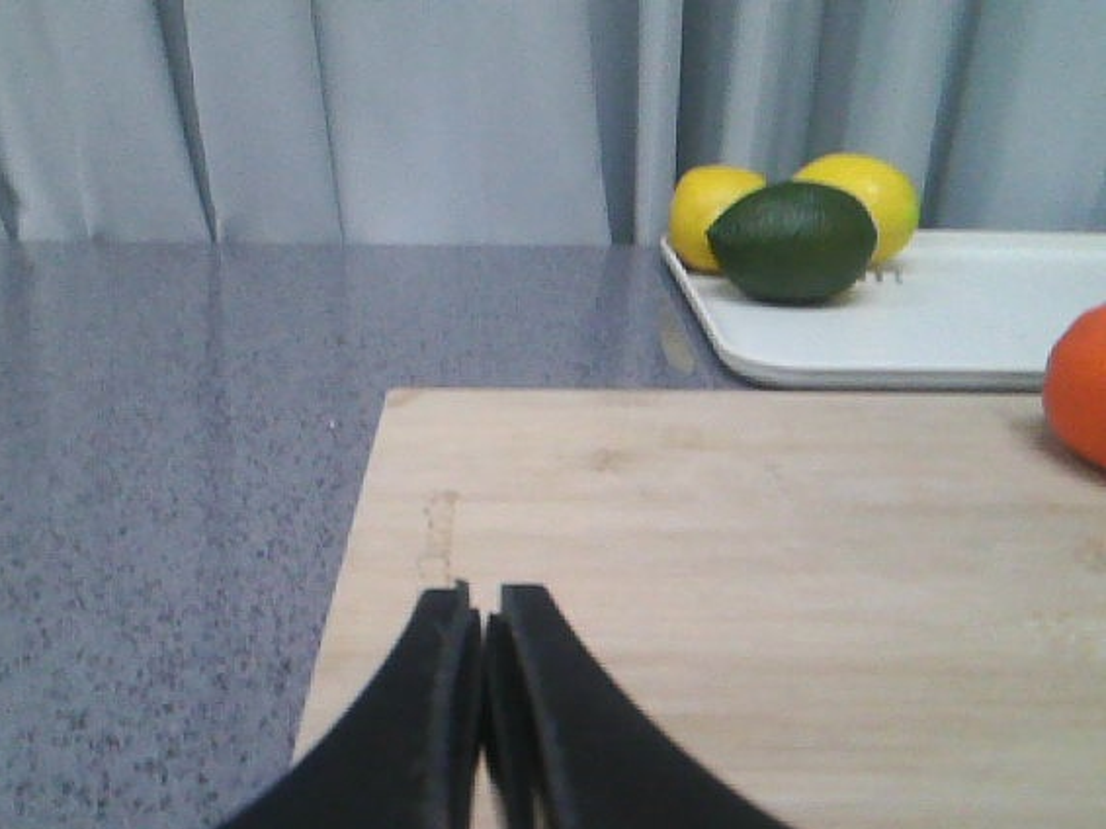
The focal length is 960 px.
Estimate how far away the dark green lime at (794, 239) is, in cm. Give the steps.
Actual size ≈ 6.7 cm
Edges: (768, 187), (824, 299)
Size in pixels = √((824 - 768)² + (299 - 187)²) = 125 px
Depth = focal length × actual size / size in pixels = 960 × 6.7 / 125 = 51.5 cm
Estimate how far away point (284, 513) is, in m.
0.32
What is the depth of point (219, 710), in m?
0.23
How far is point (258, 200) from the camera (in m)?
0.66
